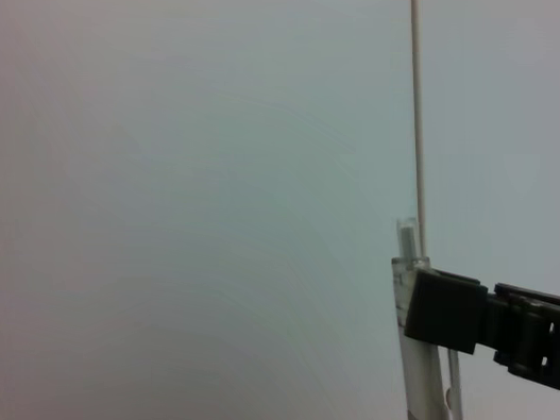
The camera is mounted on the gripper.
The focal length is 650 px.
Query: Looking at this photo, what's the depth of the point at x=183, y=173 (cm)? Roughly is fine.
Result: 41
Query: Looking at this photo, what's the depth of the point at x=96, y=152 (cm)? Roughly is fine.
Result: 39
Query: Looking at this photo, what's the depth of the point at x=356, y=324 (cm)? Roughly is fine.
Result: 45
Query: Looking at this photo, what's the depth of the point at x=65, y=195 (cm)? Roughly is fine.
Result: 38
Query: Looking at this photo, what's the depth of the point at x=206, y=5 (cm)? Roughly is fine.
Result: 44
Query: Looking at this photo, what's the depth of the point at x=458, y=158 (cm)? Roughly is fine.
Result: 52
